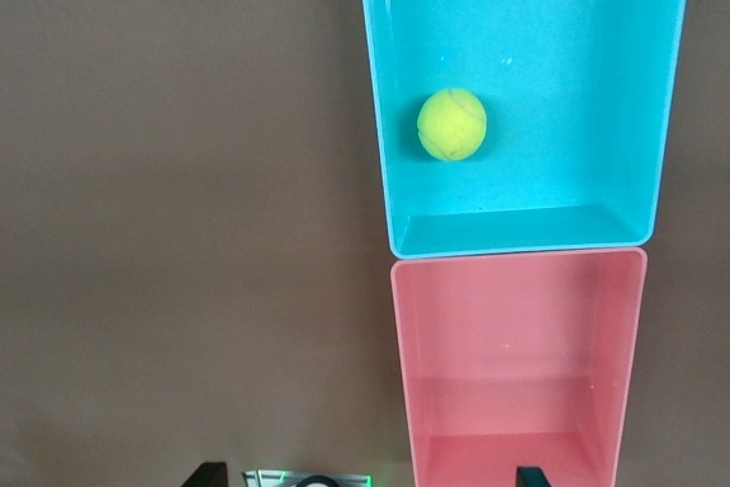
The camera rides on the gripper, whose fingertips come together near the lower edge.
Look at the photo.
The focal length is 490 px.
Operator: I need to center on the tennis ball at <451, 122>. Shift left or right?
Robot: Right.
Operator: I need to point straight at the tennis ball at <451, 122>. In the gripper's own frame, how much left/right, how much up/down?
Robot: Right by 5.3 cm, up by 18.6 cm.
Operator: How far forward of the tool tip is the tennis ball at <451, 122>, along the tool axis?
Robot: 30.4 cm.
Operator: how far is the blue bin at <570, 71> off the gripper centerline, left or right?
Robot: Right by 17.1 cm.
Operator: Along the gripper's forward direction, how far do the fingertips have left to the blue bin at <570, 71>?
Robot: 33.6 cm.
